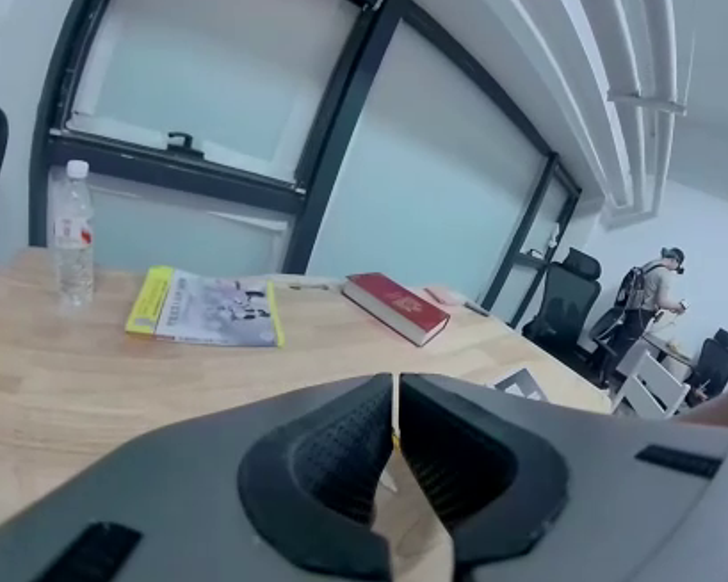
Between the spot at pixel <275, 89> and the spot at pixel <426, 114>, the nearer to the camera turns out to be the spot at pixel <275, 89>.
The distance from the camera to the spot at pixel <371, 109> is 0.93 m.
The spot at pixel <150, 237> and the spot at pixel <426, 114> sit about 1.25 m from each other.
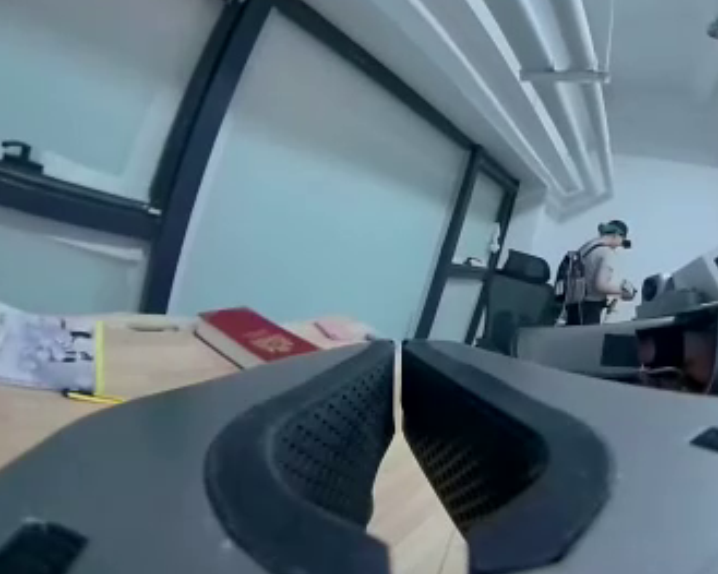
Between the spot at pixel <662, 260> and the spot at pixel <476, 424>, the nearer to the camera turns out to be the spot at pixel <476, 424>.
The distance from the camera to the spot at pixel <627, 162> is 2.75 m.
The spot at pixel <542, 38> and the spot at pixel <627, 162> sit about 2.82 m from each other.
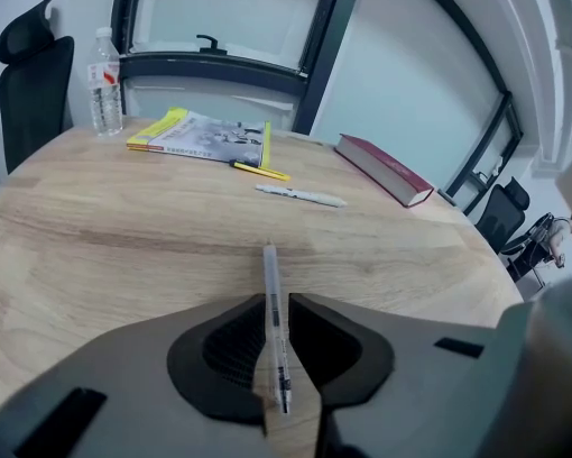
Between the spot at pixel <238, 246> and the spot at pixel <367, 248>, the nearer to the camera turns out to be the spot at pixel <238, 246>.
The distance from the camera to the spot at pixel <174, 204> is 0.17 m.
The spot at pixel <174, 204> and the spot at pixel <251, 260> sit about 0.11 m from each other.
